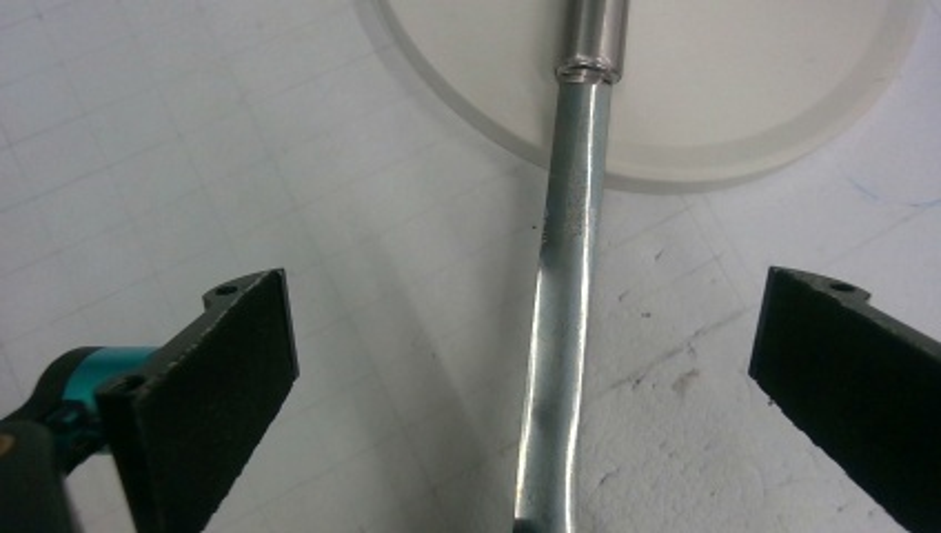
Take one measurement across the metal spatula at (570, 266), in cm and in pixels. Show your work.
Physical size ≈ 1.5 cm
Edges: (539, 263), (590, 268)
Size in pixels = √((590 - 539)² + (268 - 263)²) = 51 px
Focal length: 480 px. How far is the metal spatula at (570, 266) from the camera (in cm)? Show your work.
Depth = focal length × physical size / size in pixels = 480 × 1.5 / 51 = 14.1 cm
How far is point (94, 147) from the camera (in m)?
0.155
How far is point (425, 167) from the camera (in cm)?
16.2
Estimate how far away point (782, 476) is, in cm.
15.5
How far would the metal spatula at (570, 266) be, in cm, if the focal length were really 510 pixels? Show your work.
Depth = focal length × physical size / size in pixels = 510 × 1.5 / 51 = 15.0 cm
